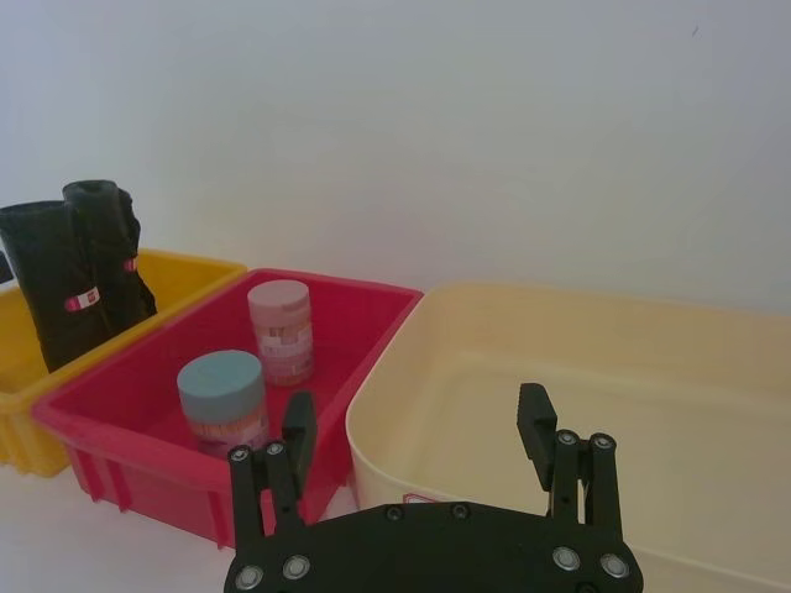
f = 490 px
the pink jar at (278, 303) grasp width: 4.3 centimetres
